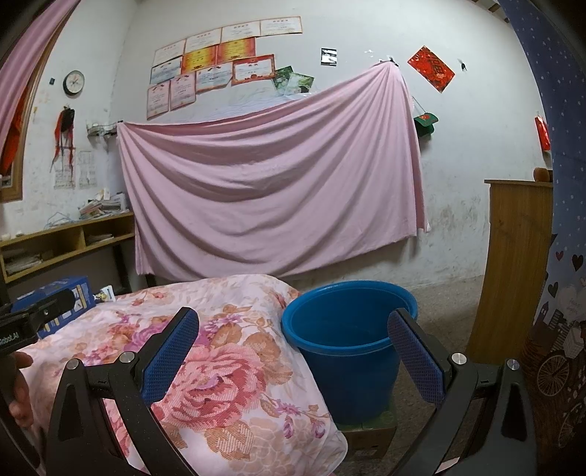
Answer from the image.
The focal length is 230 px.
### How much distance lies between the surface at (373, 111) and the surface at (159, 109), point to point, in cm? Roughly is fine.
About 138 centimetres

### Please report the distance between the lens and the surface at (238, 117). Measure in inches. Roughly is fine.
About 44 inches

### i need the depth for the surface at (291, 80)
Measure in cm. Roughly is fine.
About 114 centimetres

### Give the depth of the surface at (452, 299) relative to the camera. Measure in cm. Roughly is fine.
About 112 centimetres

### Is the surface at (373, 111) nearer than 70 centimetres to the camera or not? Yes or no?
No

